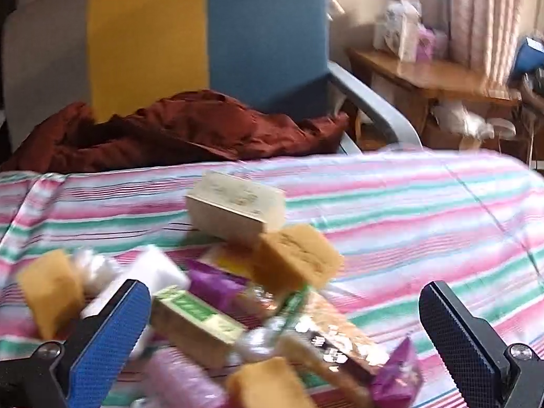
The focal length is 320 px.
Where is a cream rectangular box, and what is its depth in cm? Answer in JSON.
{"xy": [236, 208], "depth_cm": 32.5}
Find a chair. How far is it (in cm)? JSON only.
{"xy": [150, 35], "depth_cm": 82.2}
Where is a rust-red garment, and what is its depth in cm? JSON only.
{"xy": [181, 130], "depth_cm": 56.4}
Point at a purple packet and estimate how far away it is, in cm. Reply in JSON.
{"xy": [399, 376], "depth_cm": 18.0}
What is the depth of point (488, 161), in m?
0.539
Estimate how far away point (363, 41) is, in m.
1.261
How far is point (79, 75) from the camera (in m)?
0.814
